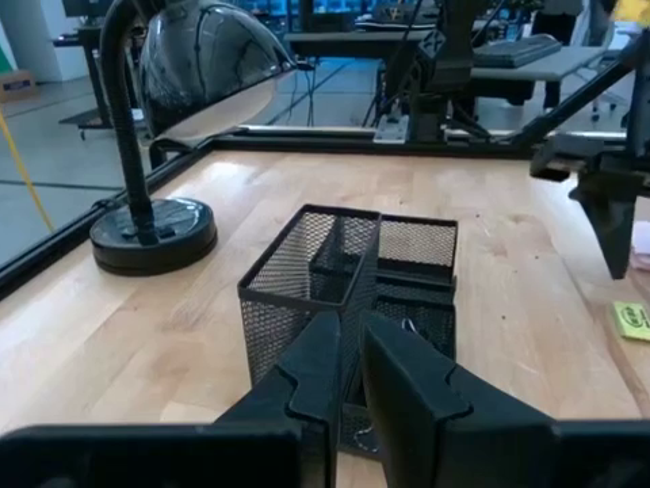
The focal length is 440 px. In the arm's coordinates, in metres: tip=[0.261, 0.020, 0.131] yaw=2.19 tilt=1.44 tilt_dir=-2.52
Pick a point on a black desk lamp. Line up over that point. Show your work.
Black desk lamp: pixel (214, 58)
Where the gripper would land: below the picture
Error right in the picture: about -0.074 m
Error up in the picture: about 0.247 m
Picture right, in the arm's axes = (cos(yaw), sin(yaw)) = (cos(2.19), sin(2.19)) = (-0.580, 0.814)
Picture up, in the arm's axes = (-sin(yaw), cos(yaw)) = (-0.814, -0.580)
Move = error right * picture right + error up * picture up = -0.074 * (-0.580, 0.814) + 0.247 * (-0.814, -0.580) = (-0.158, -0.203) m
Goal = tip + move = (0.261, 0.020) + (-0.158, -0.203) = (0.103, -0.183) m
Length of the move = sqrt((-0.158)^2 + (-0.203)^2) = 0.257 m
Lined up before the move (within 0.02 m)? 0.257 >= 0.02, so no
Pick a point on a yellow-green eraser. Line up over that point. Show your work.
Yellow-green eraser: pixel (633, 319)
Where the gripper would land: below the picture
Error right in the picture: about 0.234 m
Error up in the picture: about 0.178 m
Picture right, in the arm's axes = (cos(yaw), sin(yaw)) = (cos(2.19), sin(2.19)) = (-0.580, 0.814)
Picture up, in the arm's axes = (-sin(yaw), cos(yaw)) = (-0.814, -0.580)
Move = error right * picture right + error up * picture up = 0.234 * (-0.580, 0.814) + 0.178 * (-0.814, -0.580) = (-0.281, 0.087) m
Goal = tip + move = (0.261, 0.020) + (-0.281, 0.087) = (-0.020, 0.107) m
Length of the move = sqrt((-0.281)^2 + 0.087^2) = 0.294 m
Lined up before the move (within 0.02 m)? 0.294 >= 0.02, so no
